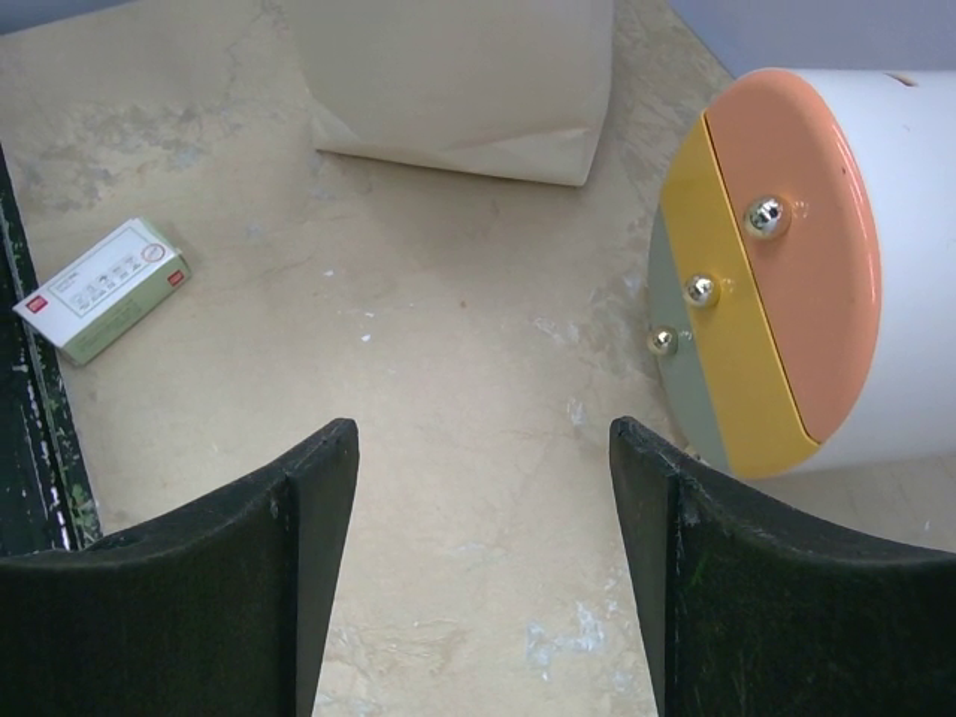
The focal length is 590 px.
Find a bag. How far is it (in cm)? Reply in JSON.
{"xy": [493, 88], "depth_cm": 45.3}
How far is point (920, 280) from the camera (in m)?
0.247
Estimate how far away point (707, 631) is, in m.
0.085
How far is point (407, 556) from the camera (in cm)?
42.4
